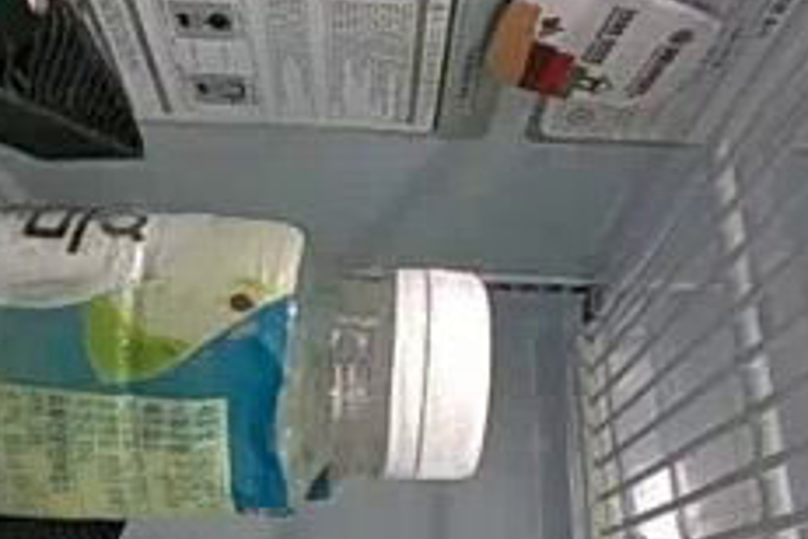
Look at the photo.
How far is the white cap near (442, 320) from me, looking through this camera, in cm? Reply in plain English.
The white cap near (442, 320) is at a depth of 13.7 centimetres.

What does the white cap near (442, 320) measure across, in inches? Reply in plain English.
The white cap near (442, 320) is approximately 0.7 inches in width.

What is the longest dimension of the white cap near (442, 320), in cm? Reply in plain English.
The object referred to as the white cap near (442, 320) is roughly 3.8 centimetres long.

